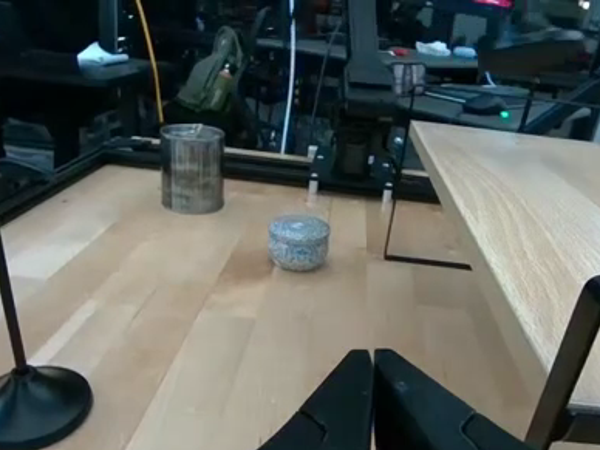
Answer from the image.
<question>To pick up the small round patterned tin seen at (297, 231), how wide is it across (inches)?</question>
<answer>About 2.3 in.</answer>
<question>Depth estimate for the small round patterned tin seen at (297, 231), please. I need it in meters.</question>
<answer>About 0.495 m.</answer>
